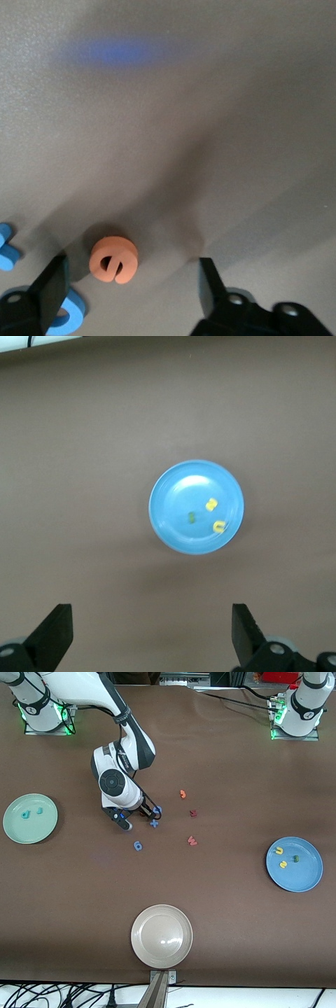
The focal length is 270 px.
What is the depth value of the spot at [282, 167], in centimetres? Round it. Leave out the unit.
14

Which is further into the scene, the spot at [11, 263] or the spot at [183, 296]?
spot at [183, 296]

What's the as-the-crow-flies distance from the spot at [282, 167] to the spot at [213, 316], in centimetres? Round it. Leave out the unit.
8

